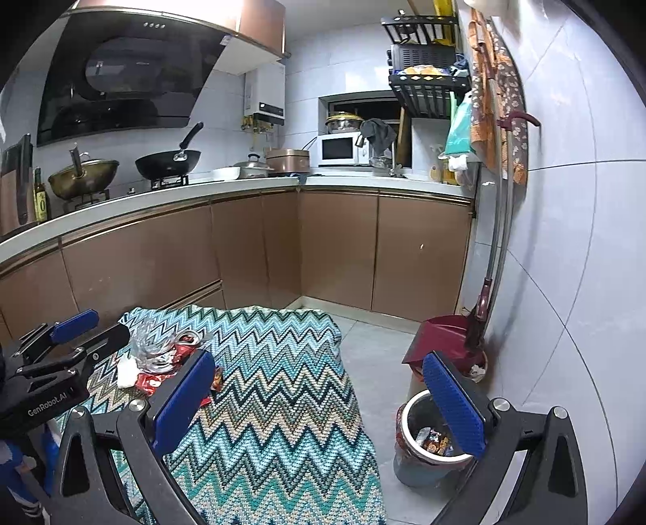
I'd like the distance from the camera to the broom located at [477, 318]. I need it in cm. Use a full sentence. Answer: The broom located at [477, 318] has a depth from the camera of 56.5 centimeters.
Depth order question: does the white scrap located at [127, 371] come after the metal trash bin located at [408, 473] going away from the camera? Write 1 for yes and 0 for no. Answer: 0
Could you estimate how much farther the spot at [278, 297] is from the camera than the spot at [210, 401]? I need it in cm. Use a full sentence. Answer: The front-to-back separation from the spot at [210, 401] back to the spot at [278, 297] is 99.3 centimeters.
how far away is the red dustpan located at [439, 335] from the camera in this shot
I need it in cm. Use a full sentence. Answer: The photo places the red dustpan located at [439, 335] at a depth of 78.4 centimeters.
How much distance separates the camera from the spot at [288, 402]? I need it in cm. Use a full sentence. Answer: Looking through the camera, the spot at [288, 402] is about 36.0 centimeters away.
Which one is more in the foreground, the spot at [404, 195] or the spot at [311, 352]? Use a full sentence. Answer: Looking at the spot at [404, 195] and the spot at [311, 352], the camera sits closer to the spot at [311, 352].
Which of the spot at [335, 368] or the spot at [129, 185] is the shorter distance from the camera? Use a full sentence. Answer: Between the spot at [335, 368] and the spot at [129, 185], the one more in the foreground is the spot at [335, 368].
